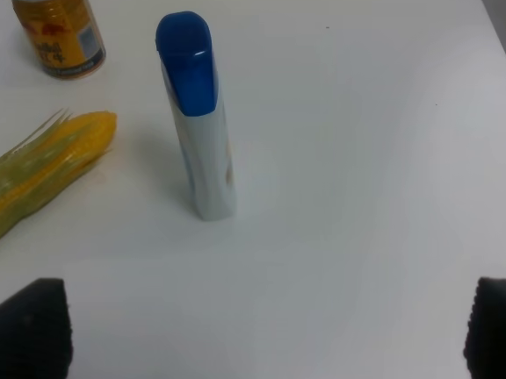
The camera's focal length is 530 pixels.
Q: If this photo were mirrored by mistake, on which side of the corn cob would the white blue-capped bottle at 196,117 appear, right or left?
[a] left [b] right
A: a
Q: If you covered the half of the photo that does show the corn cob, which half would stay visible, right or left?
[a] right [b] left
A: a
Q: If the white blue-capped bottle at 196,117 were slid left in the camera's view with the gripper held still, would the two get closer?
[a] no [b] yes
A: a
